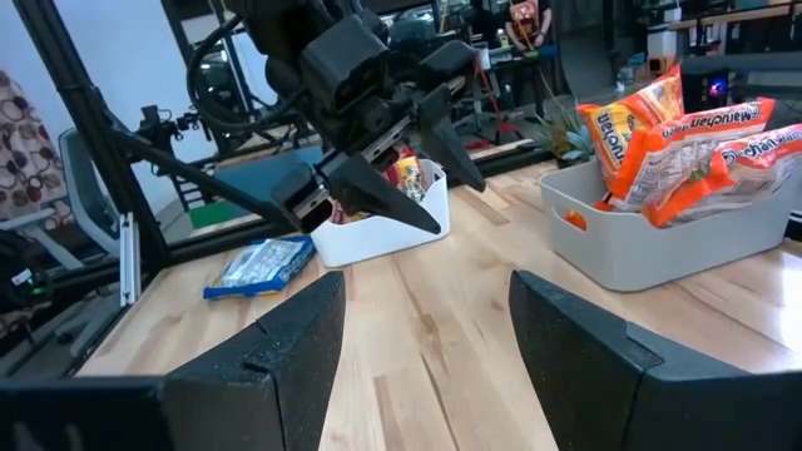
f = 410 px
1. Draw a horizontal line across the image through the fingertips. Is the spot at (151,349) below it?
yes
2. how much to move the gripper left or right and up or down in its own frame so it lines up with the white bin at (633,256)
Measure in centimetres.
18.4 centimeters to the right; 8.9 centimeters down
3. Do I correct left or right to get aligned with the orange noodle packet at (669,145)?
right
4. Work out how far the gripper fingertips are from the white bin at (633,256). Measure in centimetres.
29.4 centimeters
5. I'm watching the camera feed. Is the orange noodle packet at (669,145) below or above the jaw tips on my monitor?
above
